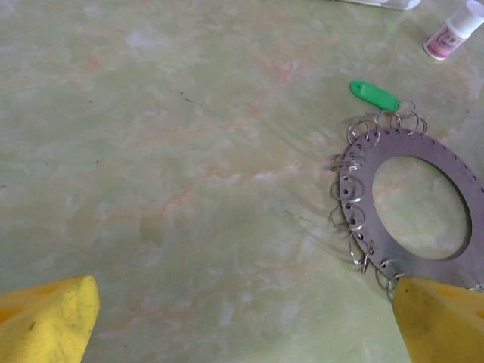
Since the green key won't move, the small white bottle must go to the left in the image to meet it.
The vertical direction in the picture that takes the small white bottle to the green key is down.
